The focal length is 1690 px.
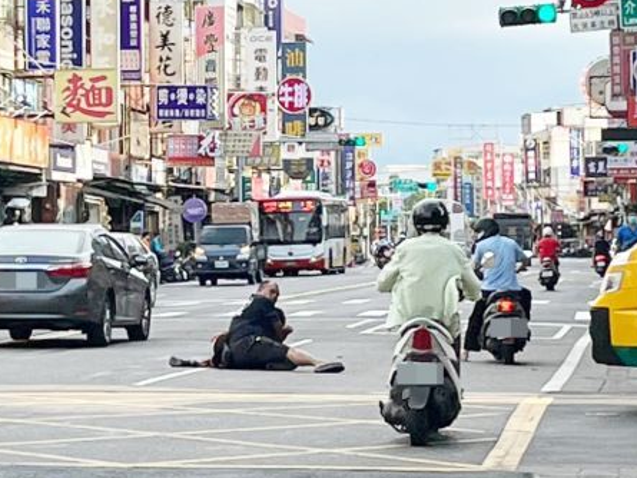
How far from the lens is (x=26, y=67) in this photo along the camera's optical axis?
53398mm

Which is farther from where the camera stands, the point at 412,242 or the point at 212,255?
the point at 212,255

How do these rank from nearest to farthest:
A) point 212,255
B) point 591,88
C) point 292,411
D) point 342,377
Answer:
point 292,411 → point 342,377 → point 591,88 → point 212,255

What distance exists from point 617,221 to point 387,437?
224 ft

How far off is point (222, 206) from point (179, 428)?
52.9 m

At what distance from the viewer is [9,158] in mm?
50772

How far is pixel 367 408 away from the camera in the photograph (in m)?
14.3

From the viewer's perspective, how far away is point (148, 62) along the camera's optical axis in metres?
67.4

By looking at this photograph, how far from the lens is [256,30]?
79.4 meters

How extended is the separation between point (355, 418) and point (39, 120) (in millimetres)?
44010

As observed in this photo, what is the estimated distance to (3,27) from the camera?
2115 inches

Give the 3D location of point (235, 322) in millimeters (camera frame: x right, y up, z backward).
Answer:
(-936, -944, -19052)

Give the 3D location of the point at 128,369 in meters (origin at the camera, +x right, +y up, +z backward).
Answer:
(-2.12, -1.46, -18.81)

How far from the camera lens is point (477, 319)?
69.8ft

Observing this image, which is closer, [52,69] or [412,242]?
[412,242]

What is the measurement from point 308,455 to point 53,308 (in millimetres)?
11175

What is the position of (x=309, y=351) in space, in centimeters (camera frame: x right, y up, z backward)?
(-11, -148, -2227)

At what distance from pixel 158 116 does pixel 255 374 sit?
140 ft

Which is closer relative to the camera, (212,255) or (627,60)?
(627,60)

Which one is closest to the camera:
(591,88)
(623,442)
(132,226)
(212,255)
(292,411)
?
(623,442)

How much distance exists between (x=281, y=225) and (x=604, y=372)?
48.8 meters

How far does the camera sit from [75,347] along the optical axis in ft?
75.0

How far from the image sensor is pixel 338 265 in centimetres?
7306
